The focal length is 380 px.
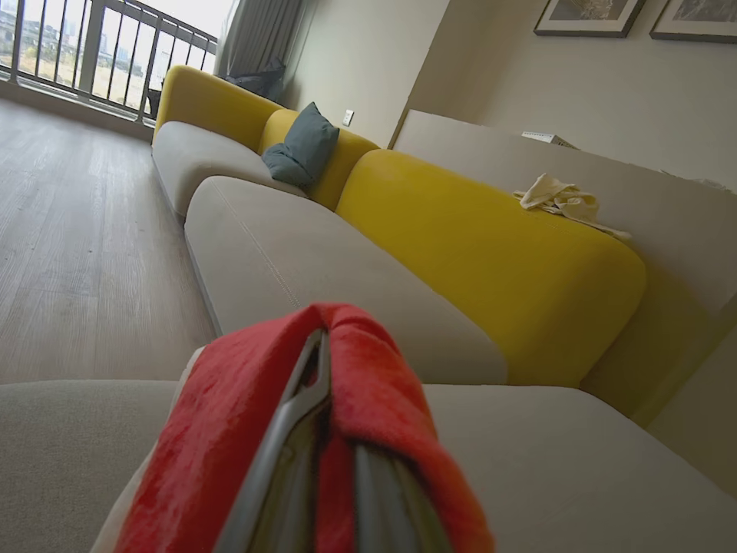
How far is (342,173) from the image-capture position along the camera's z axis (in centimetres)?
162.1

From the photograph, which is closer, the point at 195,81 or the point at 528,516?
the point at 528,516

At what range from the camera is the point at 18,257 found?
0.962 metres

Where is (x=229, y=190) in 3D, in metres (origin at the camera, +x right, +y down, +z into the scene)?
(-0.446, -0.277, 1.190)

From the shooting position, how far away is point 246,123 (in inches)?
92.04

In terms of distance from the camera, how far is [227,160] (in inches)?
60.77

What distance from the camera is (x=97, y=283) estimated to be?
1.017 m

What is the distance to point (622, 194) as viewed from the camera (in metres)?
1.066

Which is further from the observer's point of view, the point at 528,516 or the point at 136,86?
the point at 136,86

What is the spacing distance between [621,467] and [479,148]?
1.165m

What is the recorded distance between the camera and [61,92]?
245.9 cm

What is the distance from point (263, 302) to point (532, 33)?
1724 millimetres

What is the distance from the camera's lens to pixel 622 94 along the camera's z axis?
139.4 centimetres

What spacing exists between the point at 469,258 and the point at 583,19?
119.0 centimetres

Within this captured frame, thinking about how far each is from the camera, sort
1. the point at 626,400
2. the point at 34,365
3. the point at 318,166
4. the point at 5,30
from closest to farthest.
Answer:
the point at 34,365, the point at 626,400, the point at 318,166, the point at 5,30

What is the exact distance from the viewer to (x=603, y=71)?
57.38 inches

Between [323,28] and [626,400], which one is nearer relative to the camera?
[626,400]

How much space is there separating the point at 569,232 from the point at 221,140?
5.516 feet

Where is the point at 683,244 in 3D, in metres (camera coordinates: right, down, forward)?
(0.736, -0.075, 0.946)

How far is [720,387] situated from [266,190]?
1387mm

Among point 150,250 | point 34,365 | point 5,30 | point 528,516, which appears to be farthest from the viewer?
point 5,30

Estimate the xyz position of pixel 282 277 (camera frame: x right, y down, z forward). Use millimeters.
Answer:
(-173, 3, 758)

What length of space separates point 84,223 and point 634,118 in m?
1.968
